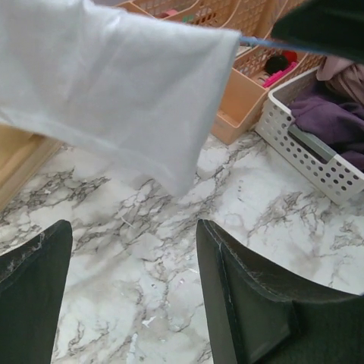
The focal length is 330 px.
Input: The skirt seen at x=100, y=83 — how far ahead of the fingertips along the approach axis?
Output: 203 millimetres
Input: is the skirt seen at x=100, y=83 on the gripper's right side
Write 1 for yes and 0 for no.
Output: 0
